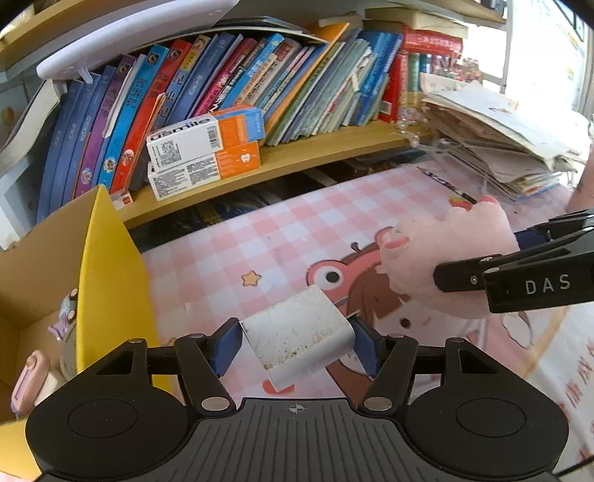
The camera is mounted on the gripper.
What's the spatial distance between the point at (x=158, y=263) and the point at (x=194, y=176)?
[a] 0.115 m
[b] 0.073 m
[a] 0.115 m
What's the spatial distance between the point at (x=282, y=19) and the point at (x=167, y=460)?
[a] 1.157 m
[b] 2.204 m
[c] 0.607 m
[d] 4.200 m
[c] 0.607 m
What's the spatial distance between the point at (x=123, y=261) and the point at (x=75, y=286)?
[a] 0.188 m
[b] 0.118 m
[b] 0.118 m
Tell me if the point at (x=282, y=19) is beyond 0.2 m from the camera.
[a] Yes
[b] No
[a] Yes
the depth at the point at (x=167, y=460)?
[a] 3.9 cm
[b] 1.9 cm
[a] 3.9 cm
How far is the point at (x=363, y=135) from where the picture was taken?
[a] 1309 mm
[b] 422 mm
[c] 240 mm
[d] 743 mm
[b] 422 mm
